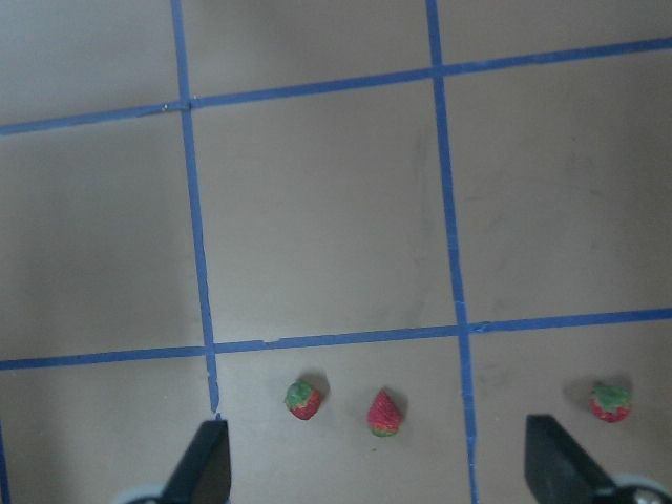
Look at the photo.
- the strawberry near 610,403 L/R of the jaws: right
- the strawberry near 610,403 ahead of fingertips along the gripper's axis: 0.253 m
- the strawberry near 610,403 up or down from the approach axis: down
